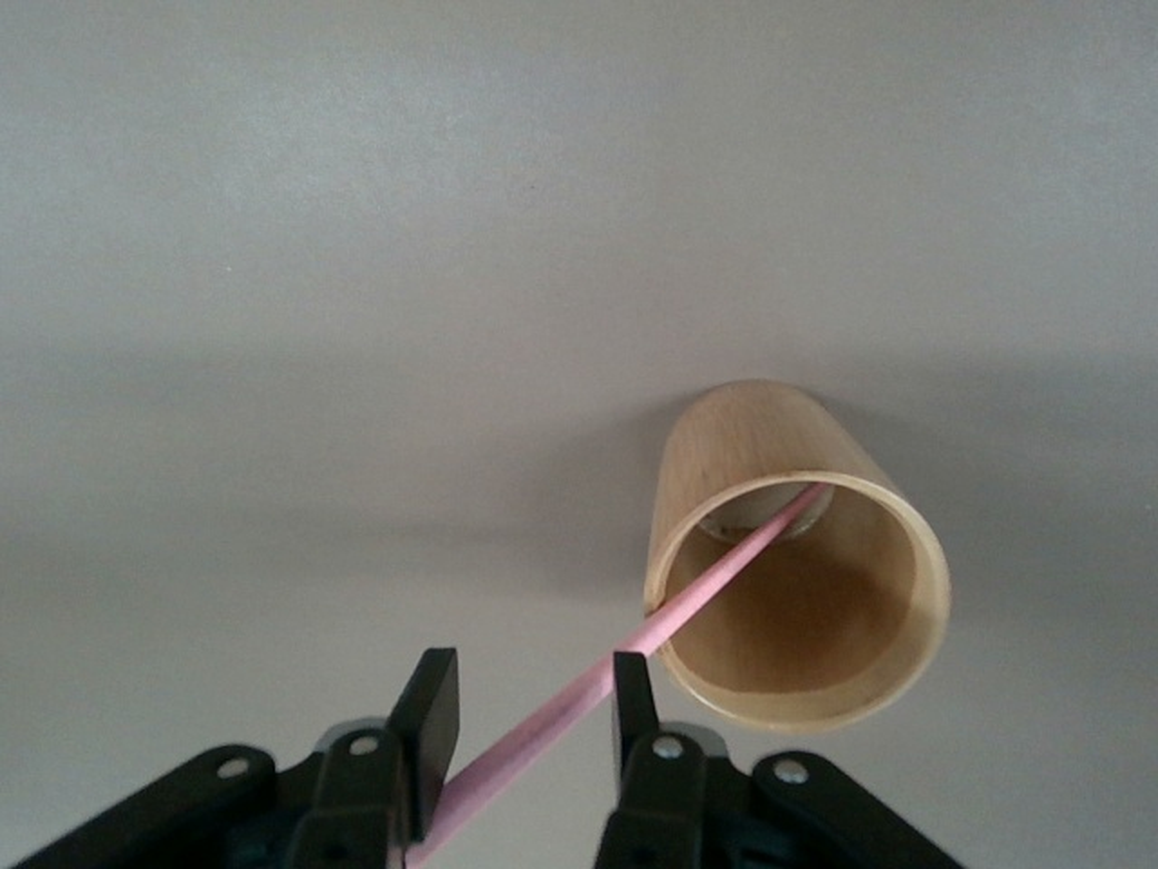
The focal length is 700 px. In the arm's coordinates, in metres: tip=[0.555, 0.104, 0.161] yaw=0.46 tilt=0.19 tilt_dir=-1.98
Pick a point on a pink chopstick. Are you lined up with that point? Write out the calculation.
Pink chopstick: at (503, 761)
Going straight down, the gripper lands at: (537, 692)
Error right in the picture ≈ -0.004 m
Error up in the picture ≈ -0.005 m
Picture right, in the arm's axes = (cos(yaw), sin(yaw)) = (cos(0.46), sin(0.46)) = (0.896, 0.444)
Picture up, in the arm's axes = (-sin(yaw), cos(yaw)) = (-0.444, 0.896)
Move = error right · picture right + error up · picture up = -0.004 · (0.896, 0.444) + (-0.005) · (-0.444, 0.896) = (-0.001, -0.006) m
Goal = tip + move = (0.555, 0.104) + (-0.001, -0.006) = (0.554, 0.098) m
Distance to move = √((-0.001)² + (-0.006)²) = 0.006 m
Lined up (within 0.02 m)? 0.006 < 0.02, so yes
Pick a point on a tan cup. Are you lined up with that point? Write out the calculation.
Tan cup: at (835, 620)
Going straight down, the gripper lands at: (537, 692)
Error right in the picture ≈ 0.085 m
Error up in the picture ≈ -0.020 m (measured in the arm's xy plane; from this camera angle, the point appears above the landing spot)
Picture right, in the arm's axes = (cos(yaw), sin(yaw)) = (cos(0.46), sin(0.46)) = (0.896, 0.444)
Picture up, in the arm's axes = (-sin(yaw), cos(yaw)) = (-0.444, 0.896)
Move = error right · picture right + error up · picture up = 0.085 · (0.896, 0.444) + (-0.020) · (-0.444, 0.896) = (0.085, 0.020) m
Goal = tip + move = (0.555, 0.104) + (0.085, 0.020) = (0.640, 0.124) m
Distance to move = √(0.085² + 0.020²) = 0.087 m
Lined up (within 0.02 m)? 0.087 ≥ 0.02, so no
